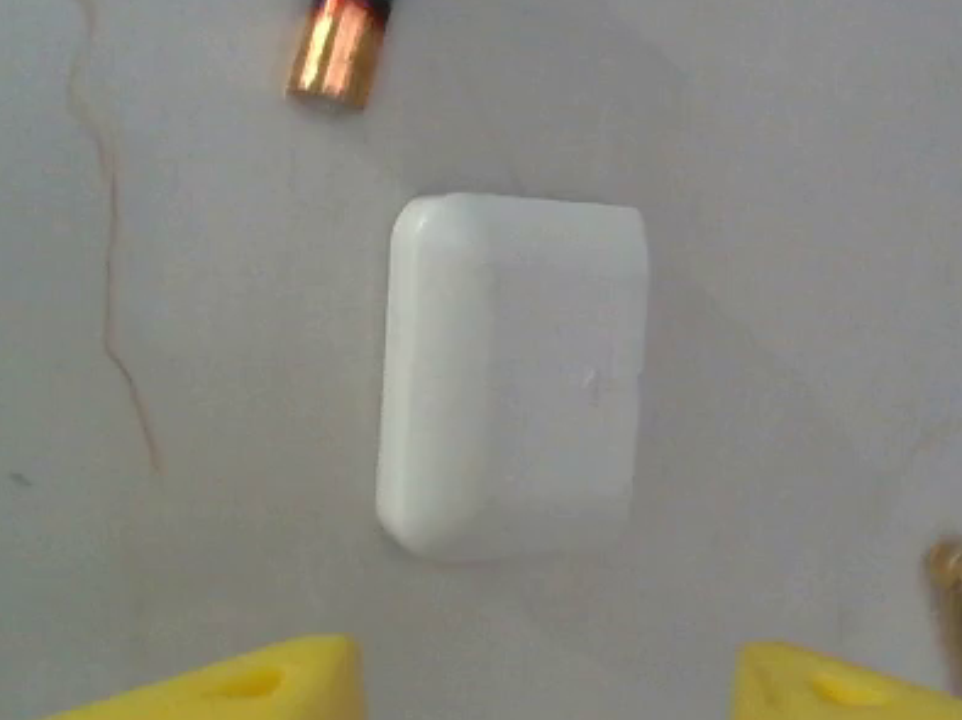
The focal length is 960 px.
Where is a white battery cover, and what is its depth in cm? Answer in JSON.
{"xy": [511, 374], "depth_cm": 14.8}
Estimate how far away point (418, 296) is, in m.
0.14
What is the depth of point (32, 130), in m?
0.11
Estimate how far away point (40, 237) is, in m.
0.12
